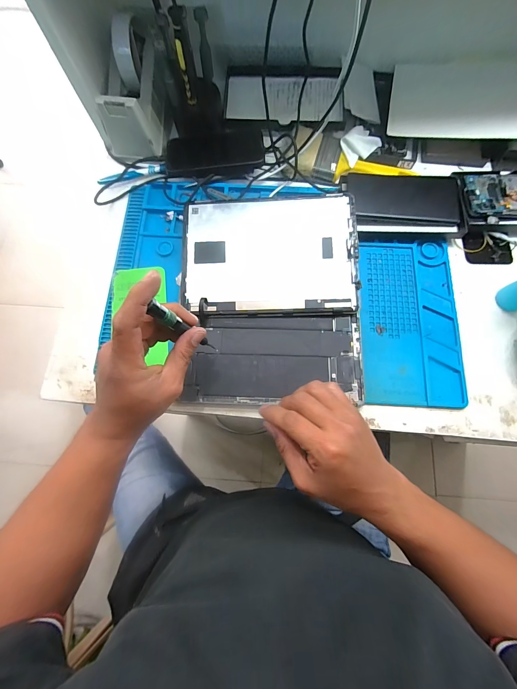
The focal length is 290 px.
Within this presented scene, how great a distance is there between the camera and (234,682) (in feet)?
0.57

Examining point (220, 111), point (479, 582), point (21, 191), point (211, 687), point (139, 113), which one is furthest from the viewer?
point (21, 191)

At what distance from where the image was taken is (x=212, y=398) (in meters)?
0.37

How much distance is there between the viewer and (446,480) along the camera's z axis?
3.346 ft

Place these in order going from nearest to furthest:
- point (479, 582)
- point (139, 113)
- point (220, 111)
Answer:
point (479, 582), point (139, 113), point (220, 111)

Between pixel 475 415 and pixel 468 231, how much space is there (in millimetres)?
268

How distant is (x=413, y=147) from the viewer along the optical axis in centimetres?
47.3

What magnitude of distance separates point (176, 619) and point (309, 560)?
11.9 cm

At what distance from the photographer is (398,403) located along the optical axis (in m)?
0.37

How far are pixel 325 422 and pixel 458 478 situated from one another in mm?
1055

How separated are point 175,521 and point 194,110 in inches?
23.99

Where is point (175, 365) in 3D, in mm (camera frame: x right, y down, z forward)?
(-84, 21, 295)

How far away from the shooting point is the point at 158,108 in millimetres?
449

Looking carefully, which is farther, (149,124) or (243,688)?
(149,124)

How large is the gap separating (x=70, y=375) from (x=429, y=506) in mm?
455

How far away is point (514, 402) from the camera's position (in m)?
0.37

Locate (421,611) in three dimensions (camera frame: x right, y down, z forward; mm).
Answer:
(126, 207, 225)

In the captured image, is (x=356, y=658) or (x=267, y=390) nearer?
(x=356, y=658)

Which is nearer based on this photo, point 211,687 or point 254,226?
point 211,687

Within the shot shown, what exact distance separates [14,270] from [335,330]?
1529 millimetres

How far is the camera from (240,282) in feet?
1.31

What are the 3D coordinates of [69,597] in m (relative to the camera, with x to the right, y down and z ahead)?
(-0.205, 0.275, 0.316)

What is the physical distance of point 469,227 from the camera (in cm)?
42.9
